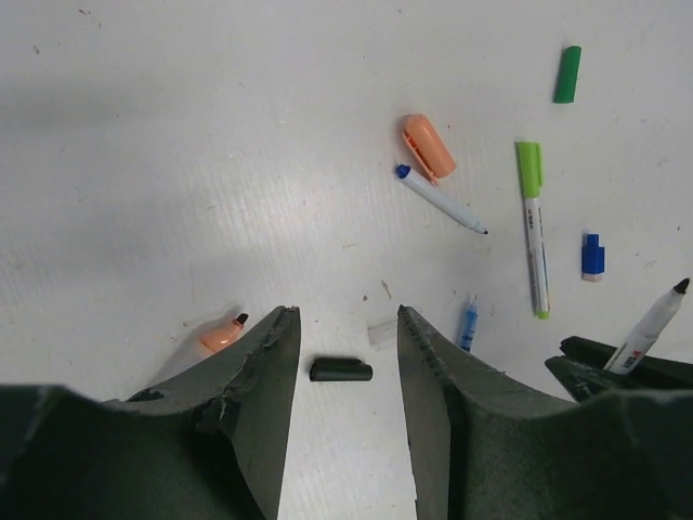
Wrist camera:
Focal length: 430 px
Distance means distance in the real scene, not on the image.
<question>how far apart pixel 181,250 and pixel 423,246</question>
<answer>~15.5 centimetres</answer>
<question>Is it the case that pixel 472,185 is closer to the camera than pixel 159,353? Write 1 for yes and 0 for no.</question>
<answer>0</answer>
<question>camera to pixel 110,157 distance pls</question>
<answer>~20.6 centimetres</answer>
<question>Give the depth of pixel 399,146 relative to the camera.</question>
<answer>~27.2 centimetres</answer>
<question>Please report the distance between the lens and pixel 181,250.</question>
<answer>~22.6 centimetres</answer>
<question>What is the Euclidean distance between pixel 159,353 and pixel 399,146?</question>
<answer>~18.8 centimetres</answer>
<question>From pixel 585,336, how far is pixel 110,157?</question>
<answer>~38.8 centimetres</answer>
